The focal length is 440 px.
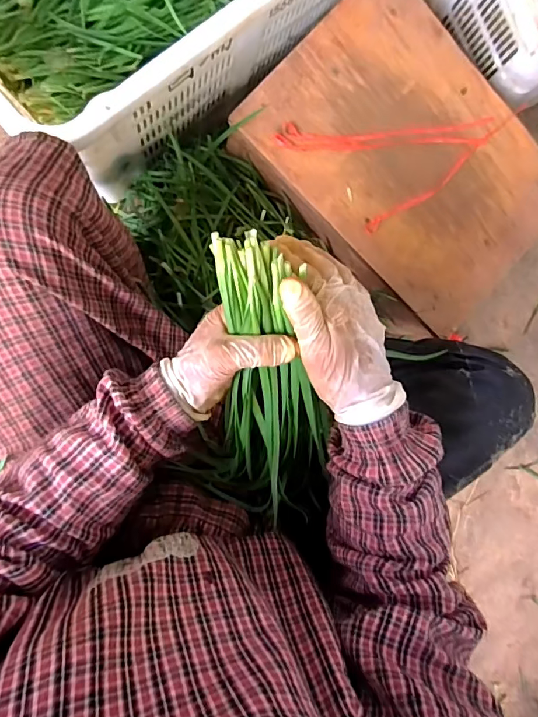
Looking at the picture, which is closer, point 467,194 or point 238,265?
point 238,265

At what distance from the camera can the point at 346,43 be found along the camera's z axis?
60.1 cm

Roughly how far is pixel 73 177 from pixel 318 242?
40.1 centimetres

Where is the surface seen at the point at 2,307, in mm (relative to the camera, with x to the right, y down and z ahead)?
(-225, -43, 368)

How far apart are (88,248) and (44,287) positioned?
5.6 centimetres

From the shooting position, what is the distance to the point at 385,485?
0.354 meters

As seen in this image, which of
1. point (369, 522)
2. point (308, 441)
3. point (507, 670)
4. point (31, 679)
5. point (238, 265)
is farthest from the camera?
point (507, 670)

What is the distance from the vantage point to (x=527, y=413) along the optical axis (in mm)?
466

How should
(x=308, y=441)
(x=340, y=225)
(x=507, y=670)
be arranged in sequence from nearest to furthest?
(x=308, y=441)
(x=340, y=225)
(x=507, y=670)

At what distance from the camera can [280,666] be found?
270 mm

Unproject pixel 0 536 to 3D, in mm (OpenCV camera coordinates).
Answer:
(-195, 129, 317)

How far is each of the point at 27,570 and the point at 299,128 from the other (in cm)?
59.2

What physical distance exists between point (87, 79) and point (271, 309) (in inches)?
19.82

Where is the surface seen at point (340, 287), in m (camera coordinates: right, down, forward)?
(0.060, -0.060, 0.365)

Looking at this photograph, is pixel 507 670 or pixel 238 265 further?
pixel 507 670

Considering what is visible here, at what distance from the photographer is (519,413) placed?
46.3 cm

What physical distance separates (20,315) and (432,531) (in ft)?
1.315

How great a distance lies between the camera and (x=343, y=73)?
1.989 ft

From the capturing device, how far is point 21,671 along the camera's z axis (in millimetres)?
238

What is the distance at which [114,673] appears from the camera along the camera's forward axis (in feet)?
0.819

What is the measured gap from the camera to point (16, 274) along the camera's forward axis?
360 mm

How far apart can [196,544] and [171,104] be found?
0.573 m
